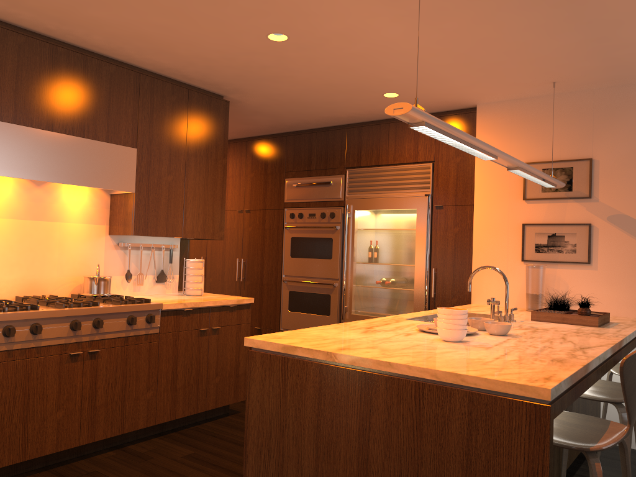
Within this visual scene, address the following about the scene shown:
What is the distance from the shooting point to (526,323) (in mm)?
3339

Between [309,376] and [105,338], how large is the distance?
1.76m

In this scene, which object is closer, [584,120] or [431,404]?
[431,404]

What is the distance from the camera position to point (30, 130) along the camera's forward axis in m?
3.34

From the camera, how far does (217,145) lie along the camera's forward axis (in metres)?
4.56

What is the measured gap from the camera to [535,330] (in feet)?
9.86

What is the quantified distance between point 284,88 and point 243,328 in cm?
193

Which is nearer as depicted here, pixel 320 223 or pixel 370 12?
pixel 370 12

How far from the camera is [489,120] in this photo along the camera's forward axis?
4.58 m

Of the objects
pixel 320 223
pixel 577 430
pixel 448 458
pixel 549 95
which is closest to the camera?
pixel 448 458

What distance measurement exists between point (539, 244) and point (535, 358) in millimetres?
2328

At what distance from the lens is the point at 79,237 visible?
155 inches

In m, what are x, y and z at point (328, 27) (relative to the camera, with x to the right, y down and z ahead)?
(0.06, -1.21, 3.16)

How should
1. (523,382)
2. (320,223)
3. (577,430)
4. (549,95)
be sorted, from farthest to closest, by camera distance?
(320,223)
(549,95)
(577,430)
(523,382)

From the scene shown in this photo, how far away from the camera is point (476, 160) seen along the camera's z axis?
4626 millimetres

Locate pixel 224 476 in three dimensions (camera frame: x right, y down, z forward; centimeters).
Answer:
(-53, 136, 315)

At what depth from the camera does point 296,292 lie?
5761 millimetres

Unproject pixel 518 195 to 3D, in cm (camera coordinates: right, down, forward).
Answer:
(160, -35, 441)

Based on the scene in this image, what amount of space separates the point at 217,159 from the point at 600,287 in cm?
312

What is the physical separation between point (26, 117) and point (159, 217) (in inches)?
44.7

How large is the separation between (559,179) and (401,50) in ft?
5.52

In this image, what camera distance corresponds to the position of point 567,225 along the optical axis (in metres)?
4.17
